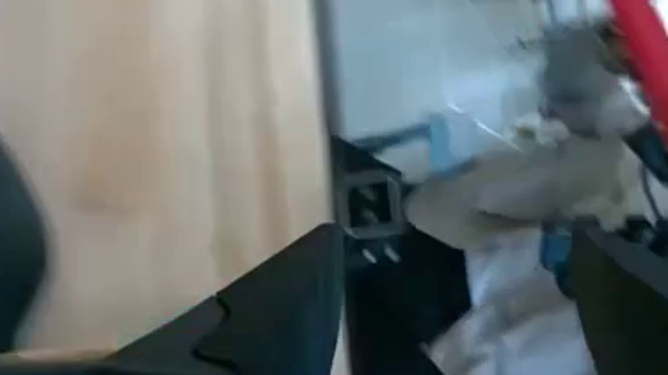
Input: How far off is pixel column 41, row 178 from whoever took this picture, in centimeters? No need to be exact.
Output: 25
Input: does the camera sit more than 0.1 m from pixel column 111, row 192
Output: yes
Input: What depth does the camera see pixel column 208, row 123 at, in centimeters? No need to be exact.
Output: 34
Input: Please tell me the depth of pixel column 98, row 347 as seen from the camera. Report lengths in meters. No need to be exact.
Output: 0.26
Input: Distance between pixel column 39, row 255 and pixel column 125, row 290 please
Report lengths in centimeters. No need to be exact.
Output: 6
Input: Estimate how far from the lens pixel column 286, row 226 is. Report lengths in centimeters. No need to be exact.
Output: 40
